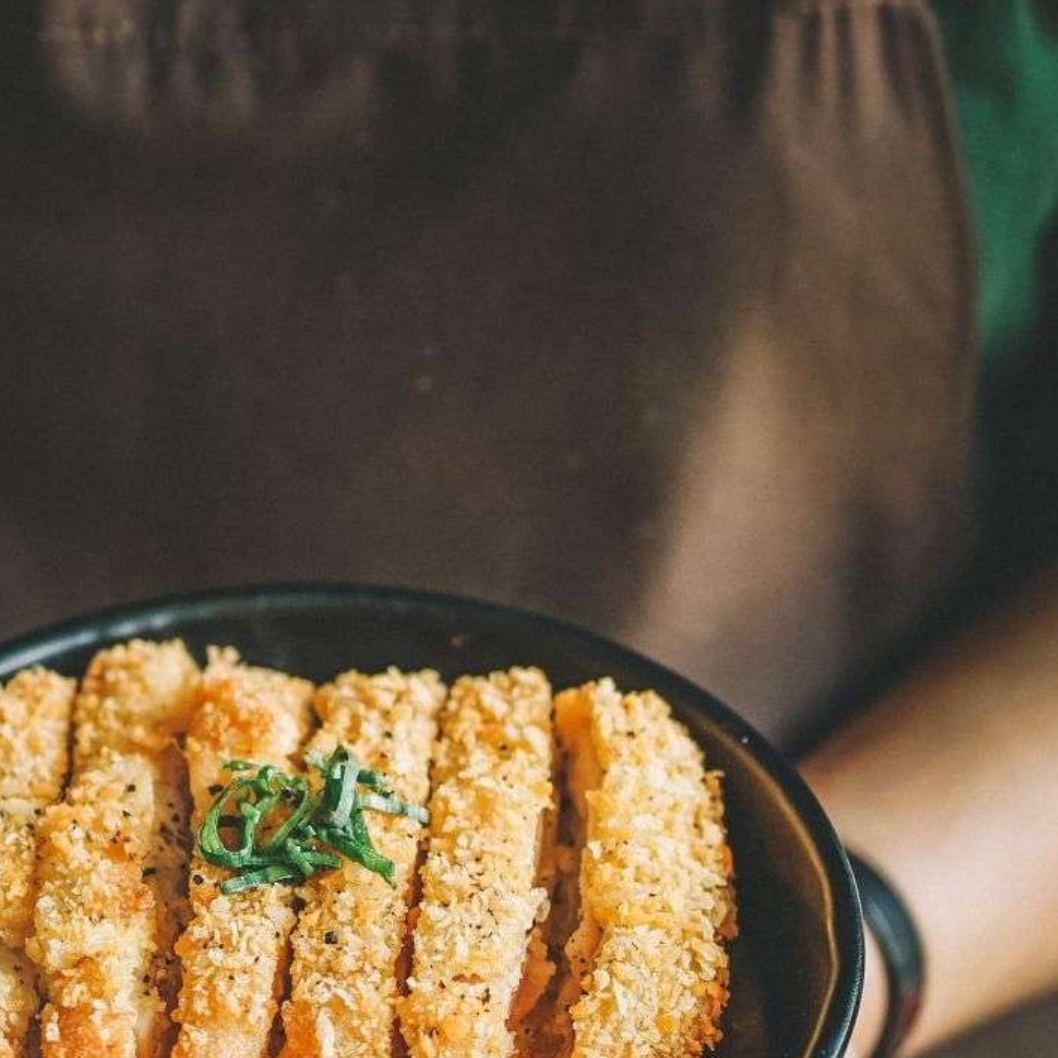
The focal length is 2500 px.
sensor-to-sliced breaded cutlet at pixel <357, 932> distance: 429 millimeters
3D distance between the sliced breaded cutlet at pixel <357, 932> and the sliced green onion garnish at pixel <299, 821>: 22 millimeters
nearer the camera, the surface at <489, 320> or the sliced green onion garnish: The sliced green onion garnish
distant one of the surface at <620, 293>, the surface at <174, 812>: The surface at <620, 293>
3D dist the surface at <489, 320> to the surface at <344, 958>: 171 millimeters
